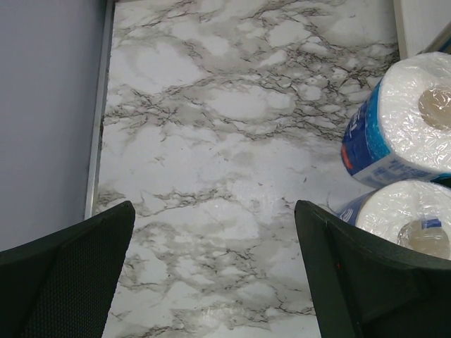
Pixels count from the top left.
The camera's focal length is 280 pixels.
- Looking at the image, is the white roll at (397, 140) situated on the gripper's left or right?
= right
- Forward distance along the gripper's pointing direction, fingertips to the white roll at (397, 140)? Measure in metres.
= 0.085
